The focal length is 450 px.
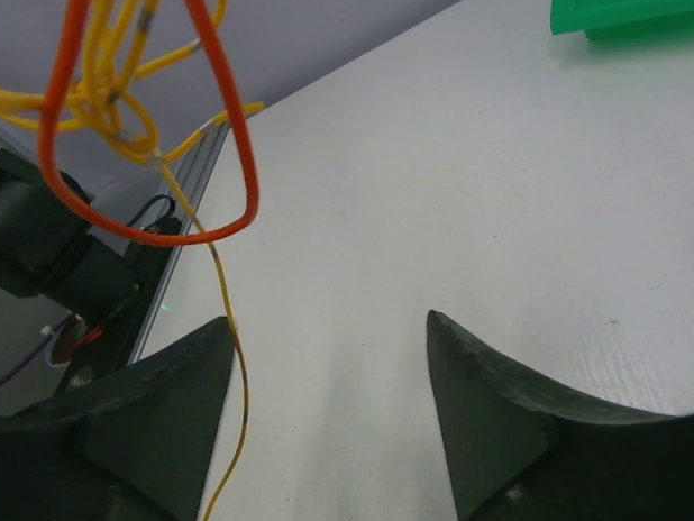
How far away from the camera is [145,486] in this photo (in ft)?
0.26

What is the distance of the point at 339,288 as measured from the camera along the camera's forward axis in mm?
278

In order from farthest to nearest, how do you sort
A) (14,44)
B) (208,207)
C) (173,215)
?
(14,44) → (173,215) → (208,207)

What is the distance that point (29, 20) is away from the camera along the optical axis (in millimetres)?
515

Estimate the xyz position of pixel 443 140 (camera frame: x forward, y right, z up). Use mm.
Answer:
(314, 68, 85)

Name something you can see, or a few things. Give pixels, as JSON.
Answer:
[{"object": "yellow strand", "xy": [245, 380]}]

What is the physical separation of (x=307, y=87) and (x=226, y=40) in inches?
4.39

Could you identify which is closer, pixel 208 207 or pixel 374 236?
pixel 374 236

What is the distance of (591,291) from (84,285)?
365 millimetres

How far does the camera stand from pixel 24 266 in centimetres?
32.0

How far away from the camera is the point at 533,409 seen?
69 millimetres

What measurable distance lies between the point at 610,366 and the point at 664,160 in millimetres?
111

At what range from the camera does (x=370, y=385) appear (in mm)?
222

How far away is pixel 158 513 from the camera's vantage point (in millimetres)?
85

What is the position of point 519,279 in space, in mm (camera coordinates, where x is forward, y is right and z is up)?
(214, 83, -9)

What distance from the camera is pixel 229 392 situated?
0.892 ft

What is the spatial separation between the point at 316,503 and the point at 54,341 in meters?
0.38

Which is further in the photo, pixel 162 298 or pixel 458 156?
pixel 162 298
